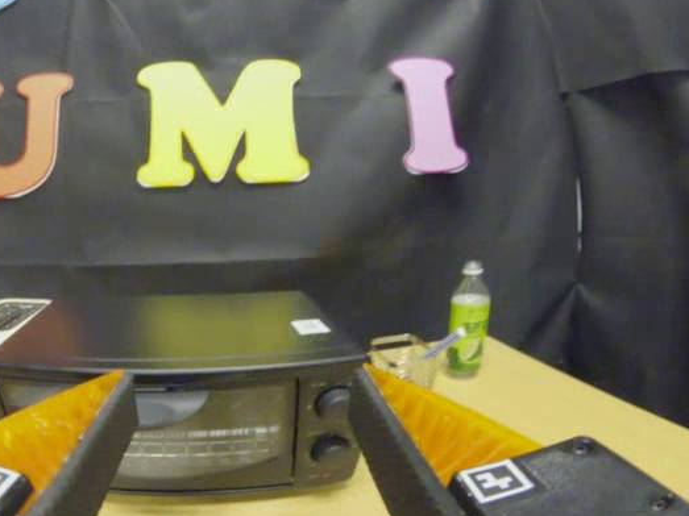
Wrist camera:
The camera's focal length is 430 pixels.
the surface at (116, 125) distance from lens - 72 centimetres
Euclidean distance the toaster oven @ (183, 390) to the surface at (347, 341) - 14 centimetres
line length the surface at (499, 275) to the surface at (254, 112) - 68 centimetres
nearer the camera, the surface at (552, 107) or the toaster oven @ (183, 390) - the toaster oven @ (183, 390)
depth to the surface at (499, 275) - 96 centimetres
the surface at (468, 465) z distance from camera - 9 centimetres
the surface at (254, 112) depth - 81 centimetres
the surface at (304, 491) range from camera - 38 centimetres
